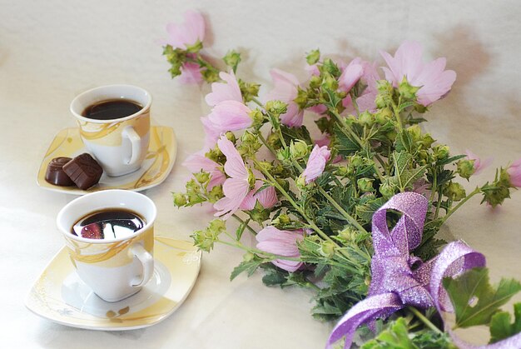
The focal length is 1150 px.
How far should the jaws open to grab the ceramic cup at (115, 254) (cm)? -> I'd estimate 7.6 cm.
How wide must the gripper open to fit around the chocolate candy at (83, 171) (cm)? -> 2.7 cm or so.
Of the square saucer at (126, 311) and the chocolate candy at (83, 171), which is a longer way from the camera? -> My answer is the chocolate candy.
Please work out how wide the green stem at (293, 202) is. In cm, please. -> The green stem at (293, 202): about 0.3 cm.
